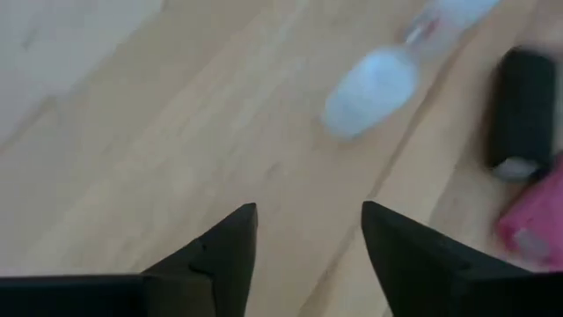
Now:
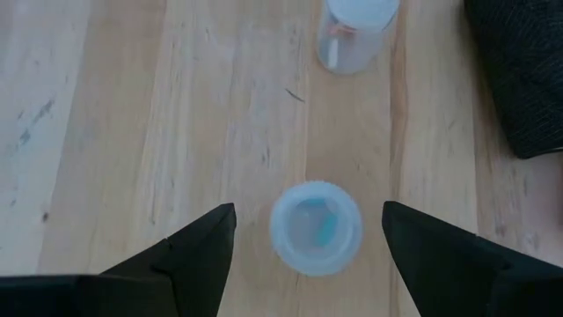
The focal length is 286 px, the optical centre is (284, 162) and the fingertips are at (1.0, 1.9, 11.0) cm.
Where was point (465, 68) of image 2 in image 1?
[481, 104]
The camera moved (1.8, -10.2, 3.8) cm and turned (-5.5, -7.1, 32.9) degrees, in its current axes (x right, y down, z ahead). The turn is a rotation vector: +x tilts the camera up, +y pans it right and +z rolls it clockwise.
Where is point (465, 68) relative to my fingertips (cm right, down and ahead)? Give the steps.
Same point in image 1: (481, 104)
Lens distortion: small
With the camera's turn undone = (481, 104) rotated by (5.5, 7.1, -32.9) degrees = (464, -54)
Disparity in y = -54 - 68 = -122 px
Pixels from centre = -54 - 162 = -216 px
Depth = (focal length * move down - pixels from centre * move ahead) / disparity = (286 * (-10.2) - (-216) * 3.8) / (-122) = (-2917.2 - (-820.8)) / (-122) = -2096.4 / (-122) = 17.2 cm
Right of the camera: about 11.1 cm
Down from the camera: about -5.7 cm
From the fingertips = (right, down, depth) - fingertips = (11.1, -5.7, 17.2) - (1.0, 1.9, 11.0) = (10.1, -7.6, 6.2) cm
Between the fingers? no
